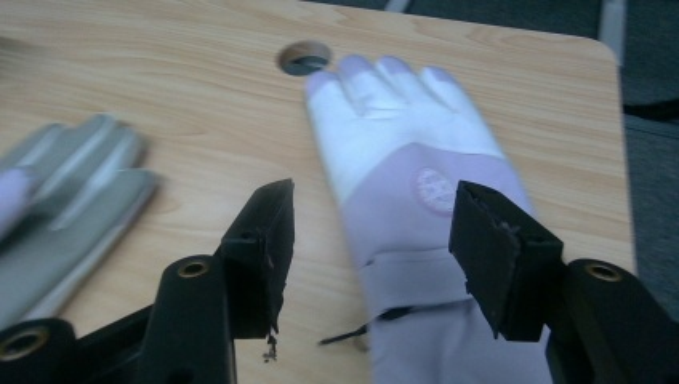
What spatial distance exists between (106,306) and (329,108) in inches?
7.12

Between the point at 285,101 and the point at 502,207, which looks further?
the point at 285,101

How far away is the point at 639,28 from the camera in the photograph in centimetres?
122.3

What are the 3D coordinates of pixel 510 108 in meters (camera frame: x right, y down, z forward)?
(0.129, -0.063, 0.262)

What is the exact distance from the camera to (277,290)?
81 millimetres

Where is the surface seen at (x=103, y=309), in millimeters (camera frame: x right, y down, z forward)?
(-138, 69, 202)

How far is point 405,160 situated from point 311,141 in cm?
8.8

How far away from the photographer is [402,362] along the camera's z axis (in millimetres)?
152

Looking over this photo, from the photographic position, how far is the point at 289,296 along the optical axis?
0.649 ft

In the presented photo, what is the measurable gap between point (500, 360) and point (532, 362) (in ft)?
0.04

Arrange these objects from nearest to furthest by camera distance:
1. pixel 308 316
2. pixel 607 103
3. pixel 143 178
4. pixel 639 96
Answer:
pixel 308 316 < pixel 143 178 < pixel 607 103 < pixel 639 96

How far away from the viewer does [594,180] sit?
22.4 centimetres

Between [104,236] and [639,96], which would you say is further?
[639,96]

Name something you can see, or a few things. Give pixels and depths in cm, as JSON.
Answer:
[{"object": "pale glove", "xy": [401, 160], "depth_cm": 19.5}]

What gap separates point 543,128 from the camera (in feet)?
0.82

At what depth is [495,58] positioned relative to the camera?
0.29 metres

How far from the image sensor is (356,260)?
186 mm

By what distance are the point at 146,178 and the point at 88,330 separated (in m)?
0.10
